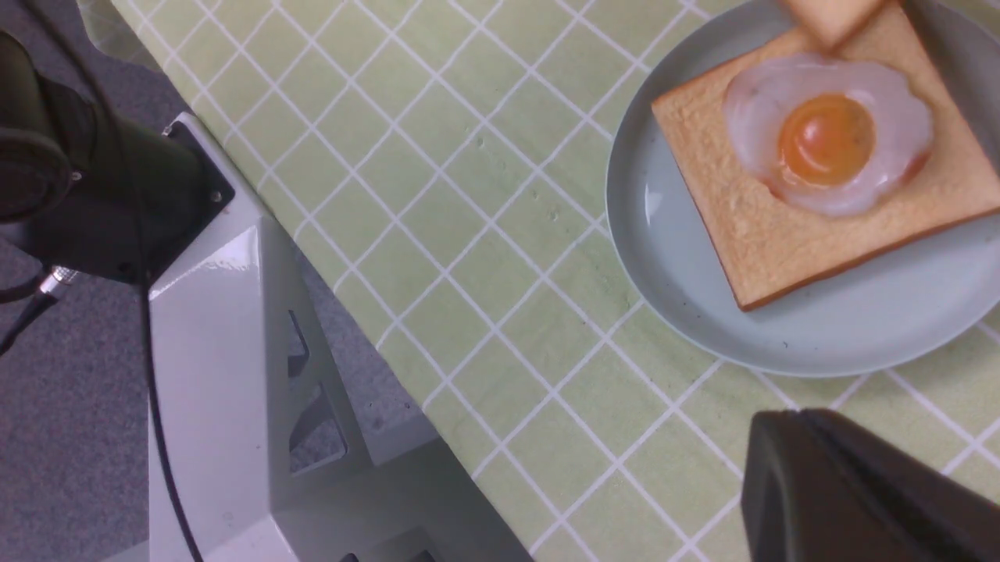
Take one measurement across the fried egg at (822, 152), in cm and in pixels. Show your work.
Physical size ≈ 6.7 cm
Edge pixels: (814, 211), (837, 59)
Size in the image = sqrt((837 - 814)^2 + (211 - 59)^2) = 154 px
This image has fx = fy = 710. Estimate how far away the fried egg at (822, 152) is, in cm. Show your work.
Depth = focal length * physical size / size in the image = 710 * 6.7 / 154 = 30.9 cm
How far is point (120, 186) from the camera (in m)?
0.415
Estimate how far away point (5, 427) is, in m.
1.486
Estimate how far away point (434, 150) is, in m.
0.428
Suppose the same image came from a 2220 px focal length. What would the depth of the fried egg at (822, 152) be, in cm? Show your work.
Depth = focal length * physical size / size in the image = 2220 * 6.7 / 154 = 96.6 cm
